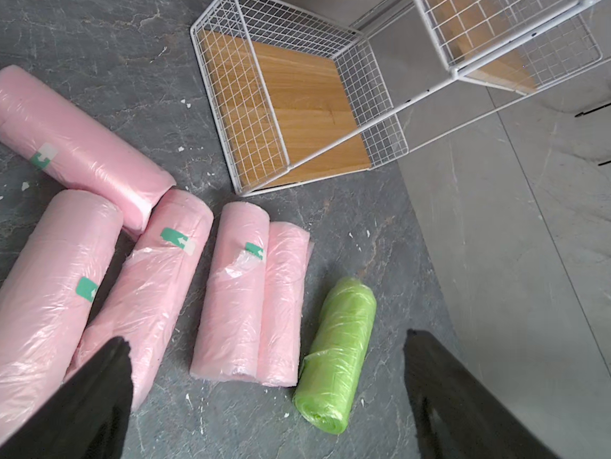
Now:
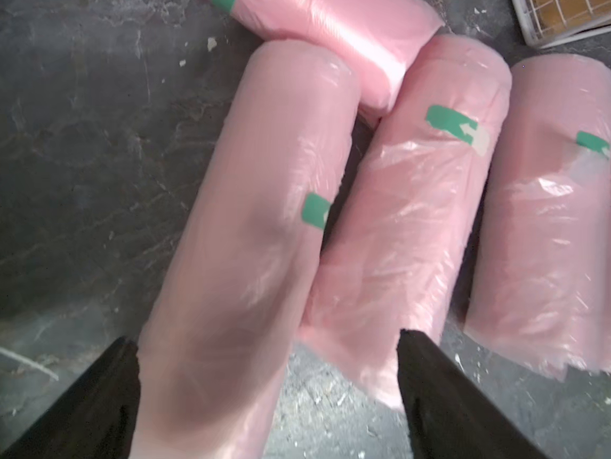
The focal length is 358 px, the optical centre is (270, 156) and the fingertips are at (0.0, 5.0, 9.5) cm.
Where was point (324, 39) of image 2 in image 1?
[102, 190]
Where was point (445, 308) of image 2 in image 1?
[164, 343]
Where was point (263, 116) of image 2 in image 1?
[56, 233]
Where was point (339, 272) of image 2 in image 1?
[99, 328]
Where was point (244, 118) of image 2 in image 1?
[43, 234]
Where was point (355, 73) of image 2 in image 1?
[119, 209]
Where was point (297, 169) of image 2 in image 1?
[75, 263]
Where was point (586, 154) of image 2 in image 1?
[244, 253]
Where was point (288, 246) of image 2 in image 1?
[65, 309]
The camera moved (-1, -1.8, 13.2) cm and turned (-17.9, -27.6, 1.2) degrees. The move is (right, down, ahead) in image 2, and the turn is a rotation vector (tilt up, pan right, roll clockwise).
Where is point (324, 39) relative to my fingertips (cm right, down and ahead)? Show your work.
Match in image 1: (102, 190)
Lens distortion: small, but non-square pixels can throw off triangulation
Estimated depth ≈ 14.6 cm
Right of the camera ≈ 2.2 cm
Down from the camera ≈ -4.4 cm
Offset = (right, down, depth) - fingertips = (2.2, -4.4, 14.6) - (0.0, 5.0, 9.5) = (2.2, -9.4, 5.1) cm
If I closed now, would that point be between the fingertips? no
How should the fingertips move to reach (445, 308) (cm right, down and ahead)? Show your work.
Match in image 1: (164, 343)
Lens distortion: small
Corrected for the turn = (164, 343) rotated by (17.9, 27.6, -1.2) degrees = (346, 214)
Disparity in x = 346 - 445 = -99 px
Pixels from centre = 346 - 270 = 76 px
Depth = (focal length * move right - pixels from centre * move ahead) / disparity = (358 * (-1) - 76 * 13.2) / (-99) = (-358 - 1003.2) / (-99) = -1361.2 / (-99) = 13.7 cm
Right of the camera ≈ 6.7 cm
Down from the camera ≈ 5.5 cm
Offset = (right, down, depth) - fingertips = (6.7, 5.5, 13.7) - (0.0, 5.0, 9.5) = (6.7, 0.5, 4.2) cm
If I closed now, would that point be between the fingertips? no
